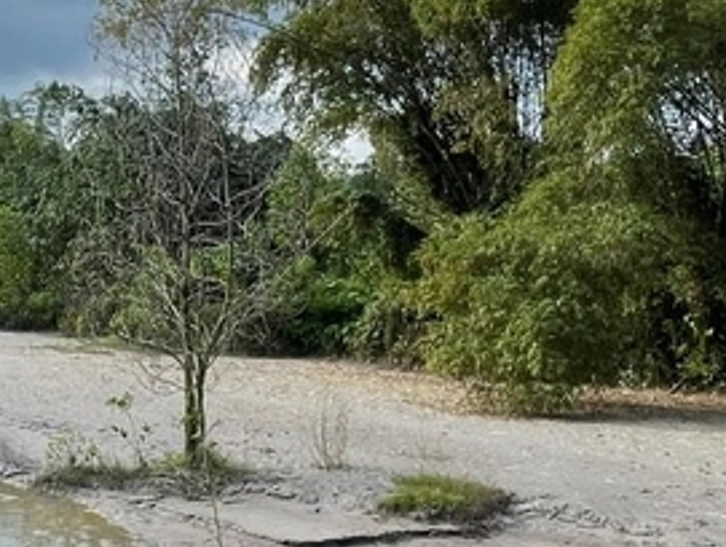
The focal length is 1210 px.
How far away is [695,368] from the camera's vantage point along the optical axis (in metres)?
17.5

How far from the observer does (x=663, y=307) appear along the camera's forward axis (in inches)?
700

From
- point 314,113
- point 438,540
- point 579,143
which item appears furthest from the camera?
point 314,113

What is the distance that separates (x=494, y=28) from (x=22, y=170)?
19.5m

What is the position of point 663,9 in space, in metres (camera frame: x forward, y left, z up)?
(14.91, -3.57, 3.13)

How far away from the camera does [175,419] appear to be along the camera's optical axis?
1382 cm

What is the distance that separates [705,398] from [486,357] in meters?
3.65

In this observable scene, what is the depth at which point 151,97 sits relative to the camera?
33.7 feet

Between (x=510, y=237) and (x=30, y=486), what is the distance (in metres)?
7.32

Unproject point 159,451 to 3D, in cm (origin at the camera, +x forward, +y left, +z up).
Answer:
(1184, 202, -177)

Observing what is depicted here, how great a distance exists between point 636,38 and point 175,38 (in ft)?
23.4

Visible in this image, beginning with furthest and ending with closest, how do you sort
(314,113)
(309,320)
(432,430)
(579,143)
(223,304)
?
(309,320), (314,113), (579,143), (432,430), (223,304)

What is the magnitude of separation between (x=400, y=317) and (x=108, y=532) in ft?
40.3

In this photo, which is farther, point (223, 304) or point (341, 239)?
point (341, 239)

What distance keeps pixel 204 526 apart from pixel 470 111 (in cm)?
1134

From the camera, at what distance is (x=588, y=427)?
13.8 meters

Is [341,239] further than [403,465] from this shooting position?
Yes

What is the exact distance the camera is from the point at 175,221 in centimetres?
1004

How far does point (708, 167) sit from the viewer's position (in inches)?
695

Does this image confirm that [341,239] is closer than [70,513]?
No

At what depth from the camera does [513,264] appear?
15.5 meters

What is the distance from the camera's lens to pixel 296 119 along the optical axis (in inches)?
790

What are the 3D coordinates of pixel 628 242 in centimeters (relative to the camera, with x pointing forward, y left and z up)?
(1497, -322, 36)
